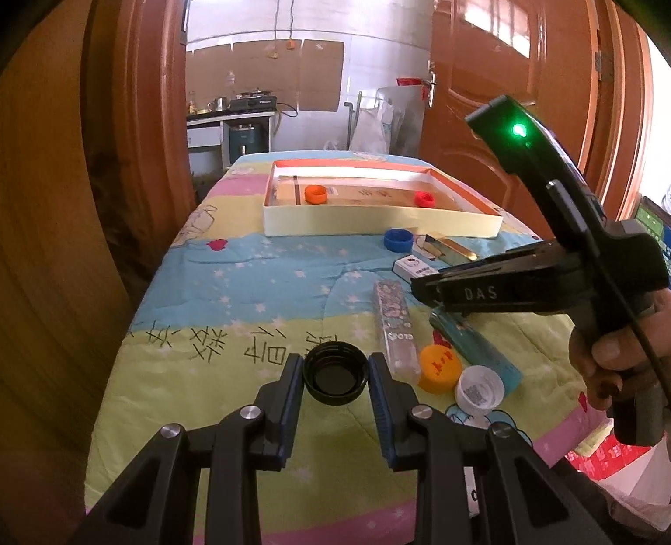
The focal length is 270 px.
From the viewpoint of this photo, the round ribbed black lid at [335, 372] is 12 cm away.
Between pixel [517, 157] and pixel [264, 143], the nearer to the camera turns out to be pixel [517, 157].
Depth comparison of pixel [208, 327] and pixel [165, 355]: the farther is pixel [208, 327].
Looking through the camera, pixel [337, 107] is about 195 cm away.
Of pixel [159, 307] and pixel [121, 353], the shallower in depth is pixel [121, 353].
